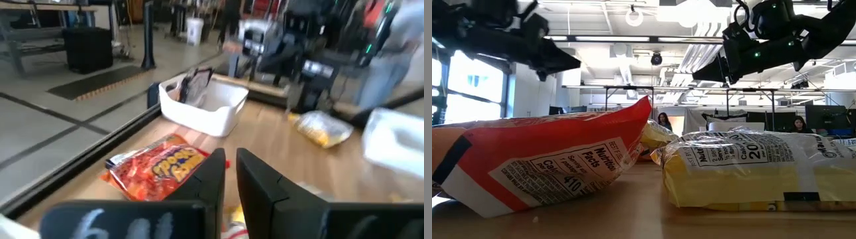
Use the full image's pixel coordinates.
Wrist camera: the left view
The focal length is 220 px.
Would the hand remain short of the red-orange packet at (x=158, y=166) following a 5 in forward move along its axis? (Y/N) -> Y
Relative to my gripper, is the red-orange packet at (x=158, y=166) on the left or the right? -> I'm going with left.
